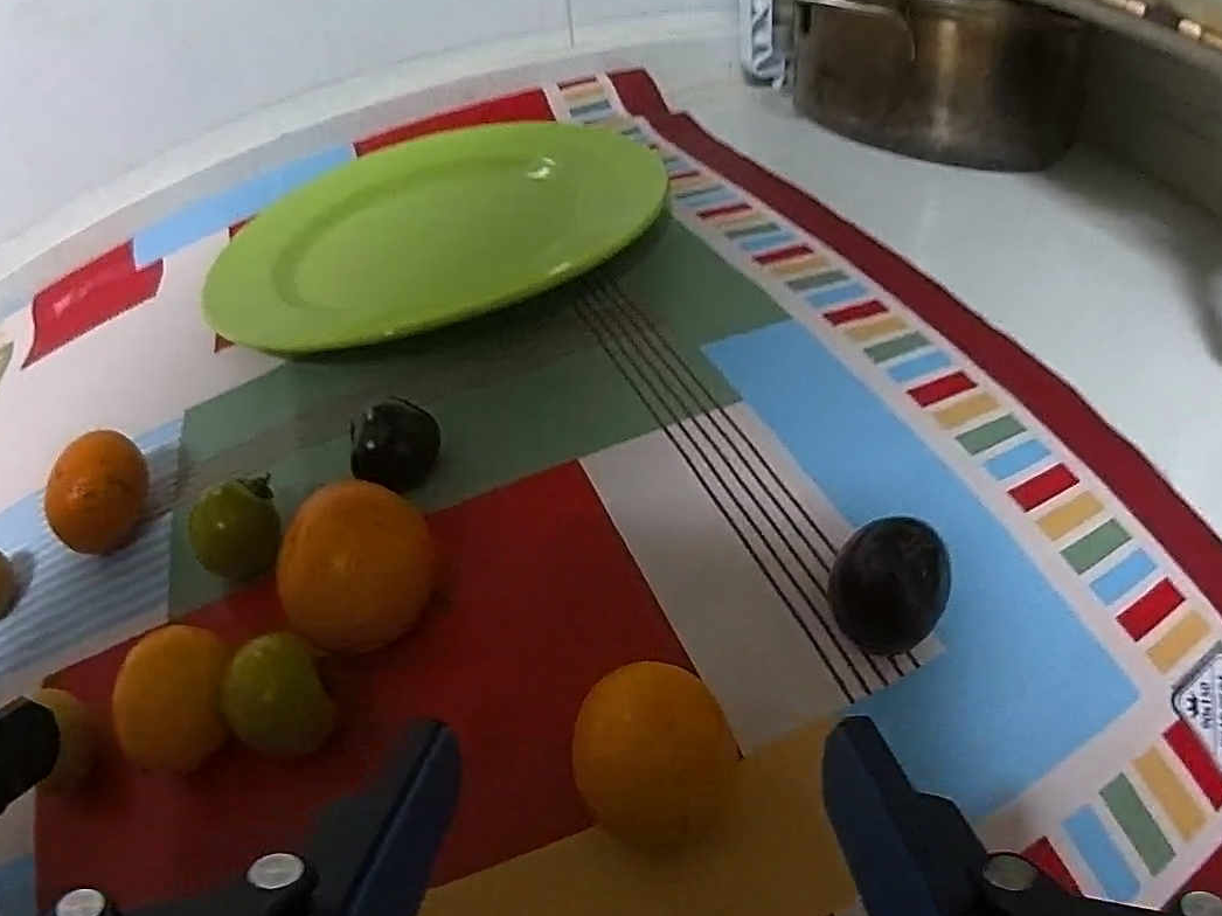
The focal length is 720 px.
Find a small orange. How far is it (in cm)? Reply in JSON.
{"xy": [653, 753], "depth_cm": 12.1}
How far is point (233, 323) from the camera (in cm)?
24.6
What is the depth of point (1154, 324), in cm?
24.1
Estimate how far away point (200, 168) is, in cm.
34.2
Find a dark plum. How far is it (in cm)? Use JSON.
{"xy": [889, 584], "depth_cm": 14.5}
